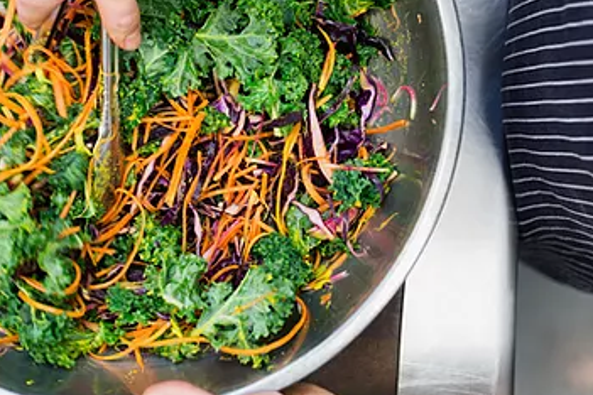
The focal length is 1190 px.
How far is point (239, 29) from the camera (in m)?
0.818
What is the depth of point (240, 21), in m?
0.820
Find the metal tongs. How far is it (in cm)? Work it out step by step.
Pixel: (105, 124)
Edges: (63, 4), (110, 203)
Size in pixels = √((110 - 63)² + (203 - 4)²) = 204 px
True size ≈ 14.2 cm
Distance = focal length · true size / size in pixels = 1190 · 14.2 / 204 = 82.8 cm
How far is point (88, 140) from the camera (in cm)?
83.5
